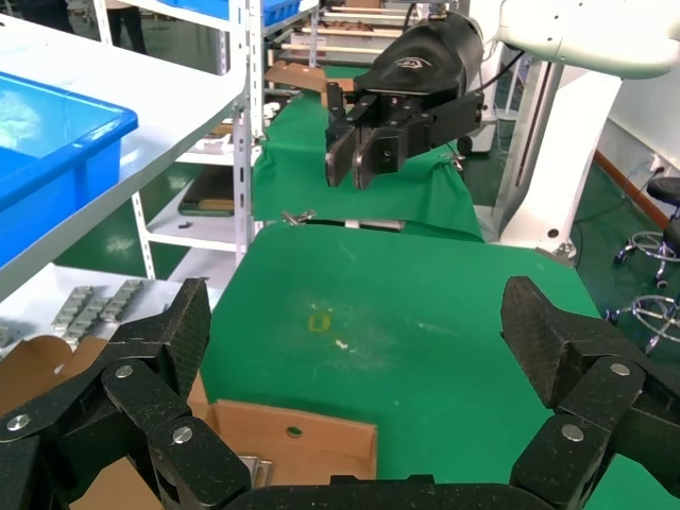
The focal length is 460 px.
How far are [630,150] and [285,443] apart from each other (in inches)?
135.53

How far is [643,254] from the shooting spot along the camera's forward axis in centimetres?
257.4

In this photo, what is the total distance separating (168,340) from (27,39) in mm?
668

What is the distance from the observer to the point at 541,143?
68.99 inches

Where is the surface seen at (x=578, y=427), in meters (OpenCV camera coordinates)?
(0.045, 0.033, 0.088)

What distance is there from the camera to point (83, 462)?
0.098 m

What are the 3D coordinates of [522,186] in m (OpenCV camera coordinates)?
(0.721, -0.272, 1.861)

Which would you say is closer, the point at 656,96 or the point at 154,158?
the point at 154,158

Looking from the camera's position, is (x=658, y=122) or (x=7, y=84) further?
(x=658, y=122)

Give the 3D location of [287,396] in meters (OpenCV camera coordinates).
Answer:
(-0.066, 0.177, 0.571)

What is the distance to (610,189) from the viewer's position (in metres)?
3.271

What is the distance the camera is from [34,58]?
57.1 cm

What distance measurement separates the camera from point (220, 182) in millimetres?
1965

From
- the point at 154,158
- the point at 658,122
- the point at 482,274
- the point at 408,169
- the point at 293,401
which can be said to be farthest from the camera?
the point at 658,122

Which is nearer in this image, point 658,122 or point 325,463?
point 325,463

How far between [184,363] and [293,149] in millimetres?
1259

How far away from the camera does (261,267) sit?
31.20 inches

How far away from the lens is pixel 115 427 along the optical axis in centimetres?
9.9

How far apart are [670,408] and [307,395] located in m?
0.505

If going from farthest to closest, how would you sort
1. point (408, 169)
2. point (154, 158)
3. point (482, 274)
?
point (408, 169) > point (482, 274) > point (154, 158)

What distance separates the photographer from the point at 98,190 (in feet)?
1.267

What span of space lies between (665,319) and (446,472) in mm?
1918

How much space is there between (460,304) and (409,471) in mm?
313
